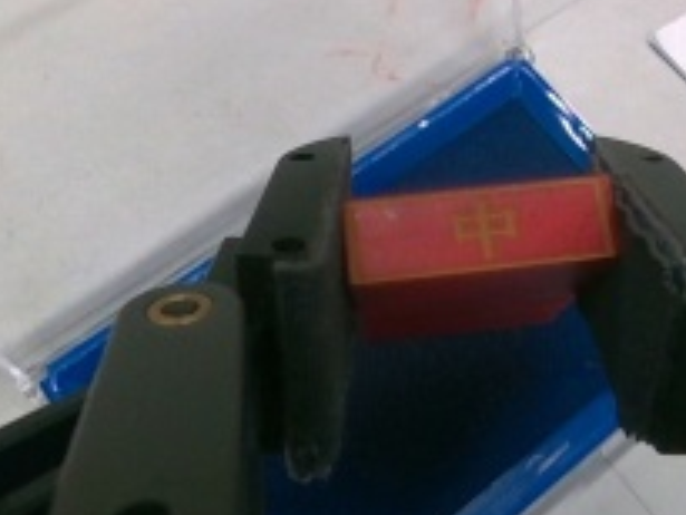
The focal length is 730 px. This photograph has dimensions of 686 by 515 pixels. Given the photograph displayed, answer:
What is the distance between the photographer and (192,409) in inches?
2.56

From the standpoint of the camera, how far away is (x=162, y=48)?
7.85 inches

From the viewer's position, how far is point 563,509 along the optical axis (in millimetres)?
154

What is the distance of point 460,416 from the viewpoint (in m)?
0.148

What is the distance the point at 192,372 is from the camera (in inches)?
2.74

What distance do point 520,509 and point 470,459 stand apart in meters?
0.014

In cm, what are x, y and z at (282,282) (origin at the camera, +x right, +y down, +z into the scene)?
(-0.6, 0.3, 8.1)

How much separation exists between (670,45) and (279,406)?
16.4 cm

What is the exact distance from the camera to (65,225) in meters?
0.183

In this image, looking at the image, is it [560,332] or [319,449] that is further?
[560,332]

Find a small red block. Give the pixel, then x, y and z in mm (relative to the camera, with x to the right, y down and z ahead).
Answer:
(480, 245), at (19, -2, 96)

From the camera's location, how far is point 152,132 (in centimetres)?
19.1

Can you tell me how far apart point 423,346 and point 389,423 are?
0.69 inches

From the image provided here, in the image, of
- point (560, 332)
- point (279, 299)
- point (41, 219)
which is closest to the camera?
point (279, 299)

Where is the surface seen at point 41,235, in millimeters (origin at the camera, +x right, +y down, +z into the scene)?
(-71, -5, 182)

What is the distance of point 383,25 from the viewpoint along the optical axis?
200 mm

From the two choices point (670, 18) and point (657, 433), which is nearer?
point (657, 433)

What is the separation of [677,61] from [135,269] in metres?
0.152
